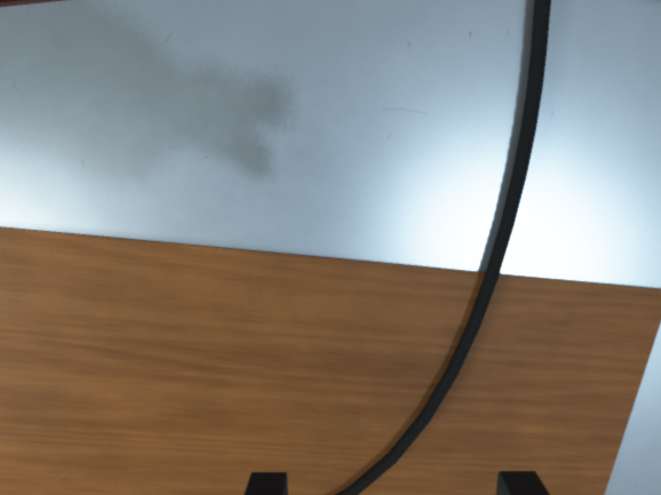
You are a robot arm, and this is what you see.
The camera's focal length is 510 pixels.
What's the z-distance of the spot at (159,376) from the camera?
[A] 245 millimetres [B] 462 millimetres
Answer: A
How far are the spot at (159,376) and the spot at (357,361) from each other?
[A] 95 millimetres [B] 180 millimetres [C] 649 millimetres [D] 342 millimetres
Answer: A
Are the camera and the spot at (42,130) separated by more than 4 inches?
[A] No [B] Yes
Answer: B
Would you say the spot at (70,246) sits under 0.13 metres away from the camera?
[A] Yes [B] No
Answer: B
